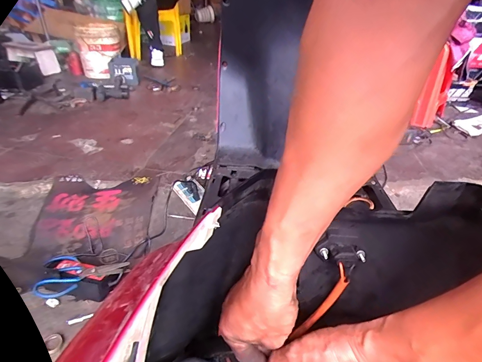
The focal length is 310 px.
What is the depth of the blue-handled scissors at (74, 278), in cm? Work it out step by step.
Edge pixels: (32, 290), (129, 262)
Real size across the line of sight ≈ 26.8 cm
Size in the image = √((129 - 32)² + (290 - 262)²) = 101 px
Distance from the camera = focal length · real size / size in the image = 310 · 26.8 / 101 = 82.3 cm
